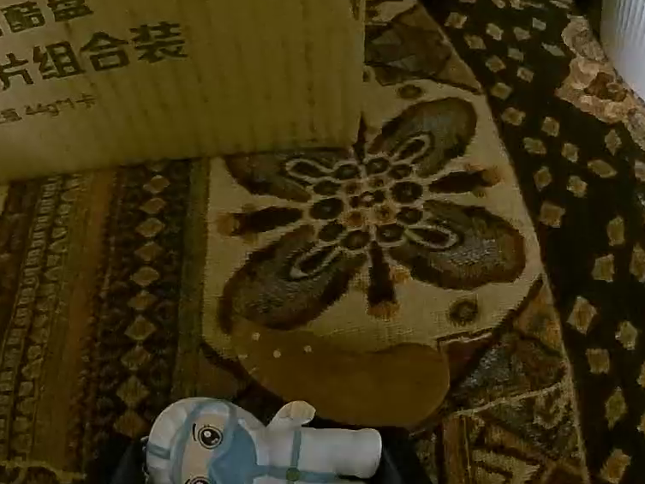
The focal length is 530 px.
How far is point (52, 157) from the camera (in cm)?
16.5
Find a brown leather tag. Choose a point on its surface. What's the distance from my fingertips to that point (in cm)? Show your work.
Where the fingertips would meet: pixel (258, 451), depth ~ 12.9 cm
Brown leather tag: pixel (349, 378), depth ~ 13.0 cm
Forward = object depth - fingertip depth = 13.0 - 12.9 = 0.1 cm
Right of the fingertips ~ 2.3 cm
Down from the fingertips ~ -1.9 cm
Distance = sqrt(forward**2 + right**2 + down**2) = sqrt(0.1**2 + 2.3**2 + (-1.9)**2) = 3.0 cm
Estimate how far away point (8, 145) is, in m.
0.158
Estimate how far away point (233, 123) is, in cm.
15.5
